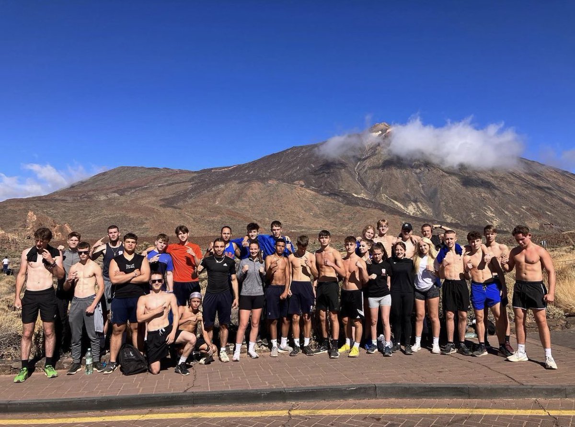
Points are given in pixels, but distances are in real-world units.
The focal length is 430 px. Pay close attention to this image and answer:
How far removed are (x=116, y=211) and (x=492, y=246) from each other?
180 ft

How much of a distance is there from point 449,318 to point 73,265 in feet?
17.8

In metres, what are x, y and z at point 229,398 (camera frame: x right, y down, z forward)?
(-0.63, 2.00, 4.58)

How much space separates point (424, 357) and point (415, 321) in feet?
2.85

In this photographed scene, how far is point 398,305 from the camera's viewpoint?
249 inches

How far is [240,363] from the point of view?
582cm

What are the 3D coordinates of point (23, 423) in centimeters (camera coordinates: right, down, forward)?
(-265, 211, 428)

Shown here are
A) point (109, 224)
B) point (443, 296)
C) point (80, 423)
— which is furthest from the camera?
point (109, 224)

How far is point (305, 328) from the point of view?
638 cm

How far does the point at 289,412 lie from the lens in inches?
171

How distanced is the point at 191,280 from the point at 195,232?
145 feet

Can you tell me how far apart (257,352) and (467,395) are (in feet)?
9.65

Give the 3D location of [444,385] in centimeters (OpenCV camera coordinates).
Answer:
(171, 187, 463)

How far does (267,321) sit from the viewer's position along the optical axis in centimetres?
639

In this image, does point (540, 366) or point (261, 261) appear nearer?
point (540, 366)

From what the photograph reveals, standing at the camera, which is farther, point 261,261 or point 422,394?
point 261,261

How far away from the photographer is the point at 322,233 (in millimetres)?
6547

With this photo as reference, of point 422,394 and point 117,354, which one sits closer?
point 422,394

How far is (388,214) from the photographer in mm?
65438

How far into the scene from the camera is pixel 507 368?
5.27 meters

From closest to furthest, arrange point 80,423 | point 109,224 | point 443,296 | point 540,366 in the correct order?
point 80,423 → point 540,366 → point 443,296 → point 109,224

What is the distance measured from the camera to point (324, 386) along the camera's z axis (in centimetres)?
472

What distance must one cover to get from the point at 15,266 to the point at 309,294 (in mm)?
23245
